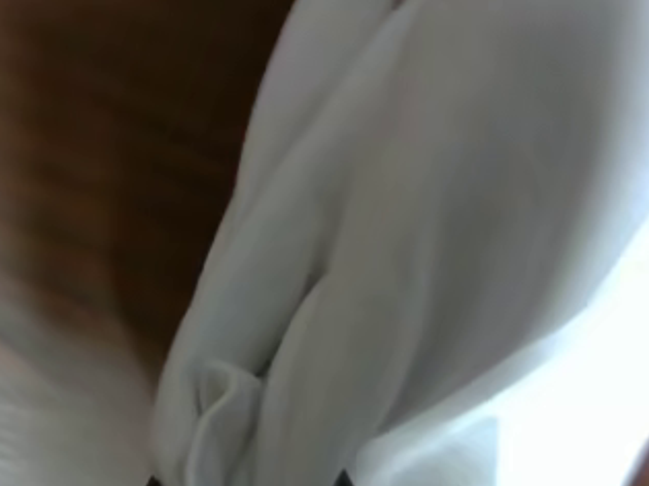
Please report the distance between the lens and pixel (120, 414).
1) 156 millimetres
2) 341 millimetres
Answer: 1
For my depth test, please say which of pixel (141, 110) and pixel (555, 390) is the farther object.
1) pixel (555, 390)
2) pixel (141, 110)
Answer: 1
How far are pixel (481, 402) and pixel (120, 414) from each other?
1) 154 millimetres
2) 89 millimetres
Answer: 2
